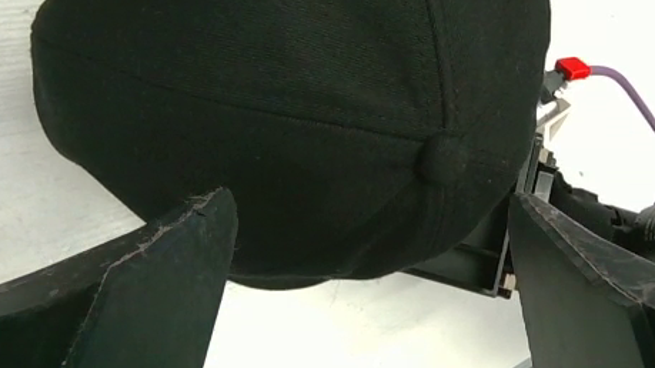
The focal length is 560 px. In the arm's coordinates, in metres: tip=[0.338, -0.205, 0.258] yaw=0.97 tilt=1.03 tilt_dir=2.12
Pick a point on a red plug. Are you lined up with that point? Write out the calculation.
Red plug: pixel (571, 67)
Going straight down, the gripper lands at: (339, 200)
Offset right in the picture ≈ 0.236 m
Offset up in the picture ≈ 0.073 m
Picture right, in the arm's axes = (cos(yaw), sin(yaw)) = (cos(0.97), sin(0.97)) = (0.565, 0.825)
Picture up, in the arm's axes = (-sin(yaw), cos(yaw)) = (-0.825, 0.565)
Move = offset right · picture right + offset up · picture up = 0.236 · (0.565, 0.825) + 0.073 · (-0.825, 0.565) = (0.073, 0.236) m
New position = tip + move = (0.338, -0.205) + (0.073, 0.236) = (0.411, 0.031) m
Length of the move = √(0.073² + 0.236²) = 0.247 m
Lined up (within 0.02 m)? 0.247 ≥ 0.02, so no
